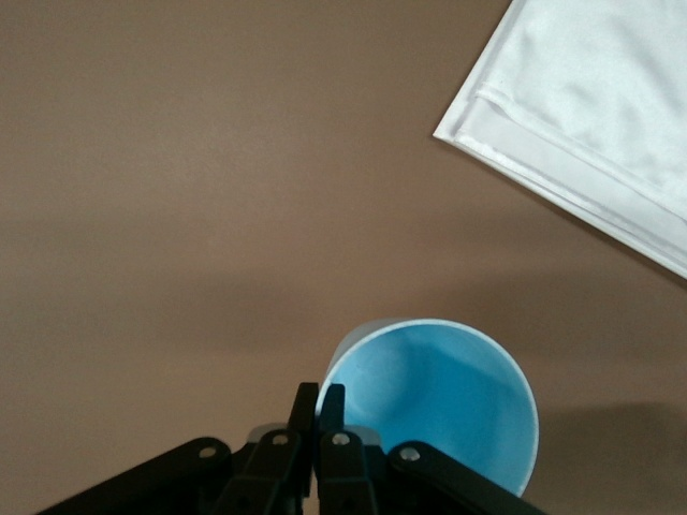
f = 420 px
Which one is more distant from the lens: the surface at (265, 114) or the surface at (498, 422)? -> The surface at (265, 114) is further away.
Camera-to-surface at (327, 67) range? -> I'd estimate 34.2 cm.
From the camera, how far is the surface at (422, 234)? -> Close to 36.1 cm.
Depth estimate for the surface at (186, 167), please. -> It's about 36.6 cm away.
